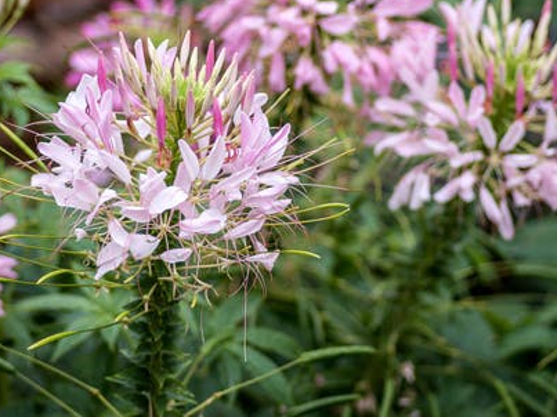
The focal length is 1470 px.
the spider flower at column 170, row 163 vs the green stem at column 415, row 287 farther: the green stem
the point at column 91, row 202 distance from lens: 69.5 centimetres
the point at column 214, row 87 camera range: 71.5 centimetres
